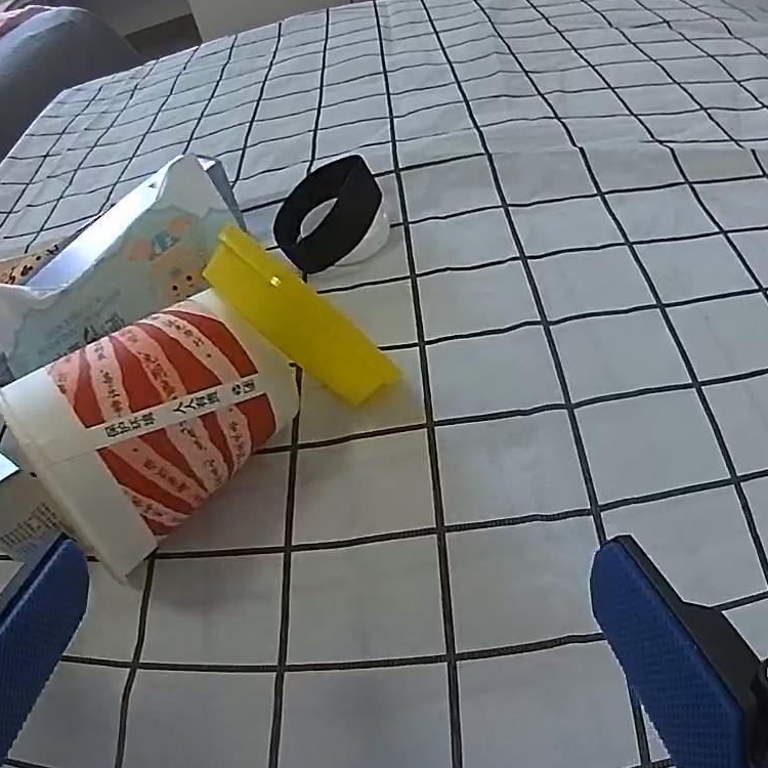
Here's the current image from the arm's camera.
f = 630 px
**Would tapping the yellow lid from the left move it closer to the middle of the image?**
yes

**Seen from the camera, does reaching the paper cup from its left put the hand between the yellow lid and the paper cup?**
no

**Should a planner that only sees the left half of the picture be able to grasp the paper cup?**
yes

**Which of the yellow lid or the paper cup survives longer if the picture is cropped downward from its top?**
the paper cup

